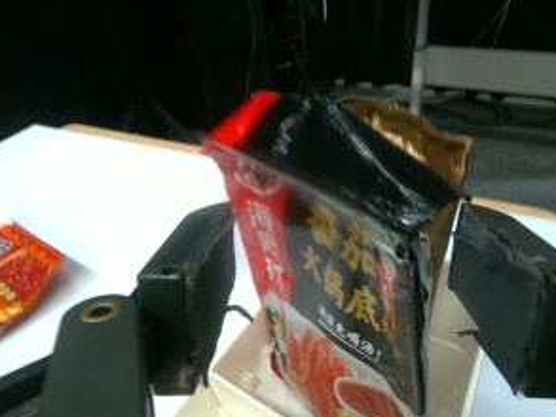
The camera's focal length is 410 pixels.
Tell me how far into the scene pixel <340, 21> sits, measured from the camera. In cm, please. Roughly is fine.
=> 204 cm
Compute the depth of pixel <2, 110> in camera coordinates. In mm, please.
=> 1321 mm
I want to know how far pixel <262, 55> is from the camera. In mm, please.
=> 1590 mm
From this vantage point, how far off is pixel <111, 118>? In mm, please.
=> 1677 mm
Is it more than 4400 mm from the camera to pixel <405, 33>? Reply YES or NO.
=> NO
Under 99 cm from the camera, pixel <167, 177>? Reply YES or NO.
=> YES
